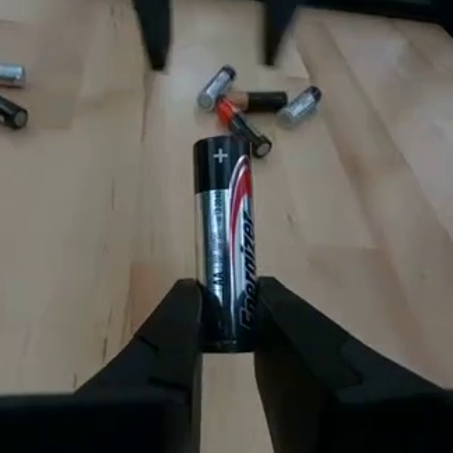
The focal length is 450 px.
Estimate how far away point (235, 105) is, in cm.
31.8
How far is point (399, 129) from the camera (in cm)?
34.4
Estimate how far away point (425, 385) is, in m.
0.06
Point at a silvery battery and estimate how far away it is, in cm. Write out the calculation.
Location: (223, 179)
Endpoints: (221, 136), (230, 351)
Apparent size = √((230 - 221)² + (351 - 136)²) = 215 px
Actual size ≈ 5.1 cm
Distance = focal length × actual size / apparent size = 450 × 5.1 / 215 = 10.7 cm
